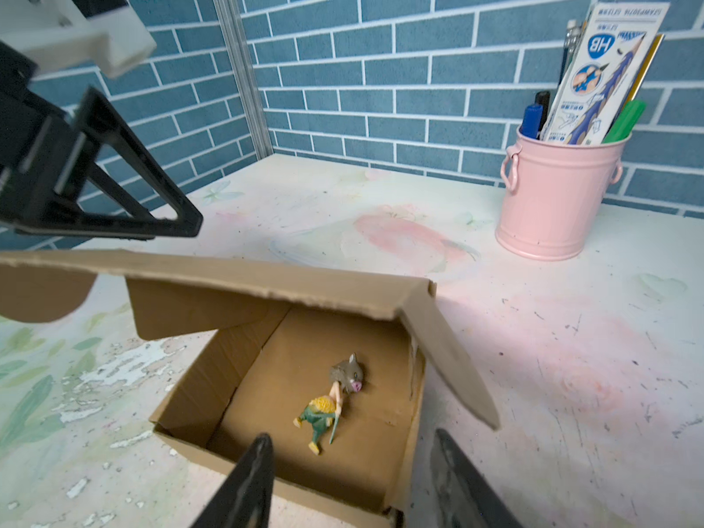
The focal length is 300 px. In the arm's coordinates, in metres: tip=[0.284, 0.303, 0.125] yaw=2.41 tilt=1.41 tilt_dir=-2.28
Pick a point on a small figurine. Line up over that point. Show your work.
Small figurine: pixel (320, 413)
Going straight down, the gripper lands: below the image
Error right in the image ≈ -0.029 m
Error up in the image ≈ 0.071 m
Image right, in the arm's axes = (cos(yaw), sin(yaw)) = (cos(2.41), sin(2.41)) = (-0.744, 0.668)
Image up, in the arm's axes = (-sin(yaw), cos(yaw)) = (-0.668, -0.744)
Move = error right × image right + error up × image up = -0.029 × (-0.744, 0.668) + 0.071 × (-0.668, -0.744) = (-0.026, -0.072) m
New position = tip + move = (0.284, 0.303) + (-0.026, -0.072) = (0.258, 0.231) m
Distance to move = √((-0.026)² + (-0.072)²) = 0.077 m
Lined up before the move (within 0.02 m)? 0.077 ≥ 0.02, so no
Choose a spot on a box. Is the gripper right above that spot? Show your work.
Box: pixel (359, 477)
Going straight down, the gripper lands: below the image
Error right in the image ≈ -0.004 m
Error up in the image ≈ 0.037 m
Image right, in the arm's axes = (cos(yaw), sin(yaw)) = (cos(2.41), sin(2.41)) = (-0.744, 0.668)
Image up, in the arm's axes = (-sin(yaw), cos(yaw)) = (-0.668, -0.744)
Move = error right × image right + error up × image up = -0.004 × (-0.744, 0.668) + 0.037 × (-0.668, -0.744) = (-0.022, -0.030) m
New position = tip + move = (0.284, 0.303) + (-0.022, -0.030) = (0.262, 0.273) m
Distance to move = √((-0.022)² + (-0.030)²) = 0.037 m
Lined up (within 0.02 m)? 0.037 ≥ 0.02, so no
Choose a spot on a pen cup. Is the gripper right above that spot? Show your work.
Pen cup: pixel (558, 178)
Going straight down, the gripper lands: below the image
Error right in the image ≈ 0.204 m
Error up in the image ≈ 0.235 m
Image right, in the arm's axes = (cos(yaw), sin(yaw)) = (cos(2.41), sin(2.41)) = (-0.744, 0.668)
Image up, in the arm's axes = (-sin(yaw), cos(yaw)) = (-0.668, -0.744)
Move = error right × image right + error up × image up = 0.204 × (-0.744, 0.668) + 0.235 × (-0.668, -0.744) = (-0.309, -0.039) m
New position = tip + move = (0.284, 0.303) + (-0.309, -0.039) = (-0.025, 0.264) m
Distance to move = √((-0.309)² + (-0.039)²) = 0.311 m
Lined up (within 0.02 m)? 0.311 ≥ 0.02, so no
